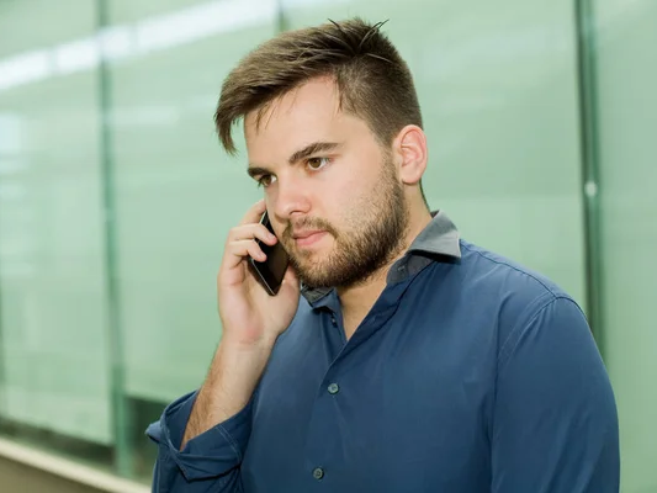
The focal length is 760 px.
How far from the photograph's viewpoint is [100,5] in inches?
161

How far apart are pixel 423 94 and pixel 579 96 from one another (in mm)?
574

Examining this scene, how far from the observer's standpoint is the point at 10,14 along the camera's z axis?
4780 mm

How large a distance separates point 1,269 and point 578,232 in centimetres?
407

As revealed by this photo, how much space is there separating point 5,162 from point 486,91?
11.9 ft

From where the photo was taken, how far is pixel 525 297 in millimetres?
1152

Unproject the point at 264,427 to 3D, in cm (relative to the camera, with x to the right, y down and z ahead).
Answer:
(-12, 34, 144)

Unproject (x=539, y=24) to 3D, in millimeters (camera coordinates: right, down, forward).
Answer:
(659, -696, 2379)

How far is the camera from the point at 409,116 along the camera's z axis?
1.46 meters

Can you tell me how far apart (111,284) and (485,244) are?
2.33m

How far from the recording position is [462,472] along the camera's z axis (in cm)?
115

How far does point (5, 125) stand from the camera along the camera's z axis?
495cm

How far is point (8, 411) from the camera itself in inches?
201

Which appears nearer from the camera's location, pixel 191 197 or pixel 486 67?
pixel 486 67

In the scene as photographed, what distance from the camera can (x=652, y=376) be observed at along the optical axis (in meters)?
2.26

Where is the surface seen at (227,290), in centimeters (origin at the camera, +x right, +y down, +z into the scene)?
(-22, 10, 164)

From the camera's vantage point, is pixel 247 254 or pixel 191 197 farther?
pixel 191 197

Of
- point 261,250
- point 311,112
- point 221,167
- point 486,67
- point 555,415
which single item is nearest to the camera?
point 555,415

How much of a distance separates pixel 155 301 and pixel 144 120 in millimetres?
933

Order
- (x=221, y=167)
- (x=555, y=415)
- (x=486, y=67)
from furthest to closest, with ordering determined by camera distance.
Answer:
1. (x=221, y=167)
2. (x=486, y=67)
3. (x=555, y=415)

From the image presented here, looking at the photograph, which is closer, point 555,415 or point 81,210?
point 555,415

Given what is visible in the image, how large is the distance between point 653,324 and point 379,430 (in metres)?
1.35

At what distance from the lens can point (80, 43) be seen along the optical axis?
4.22 m
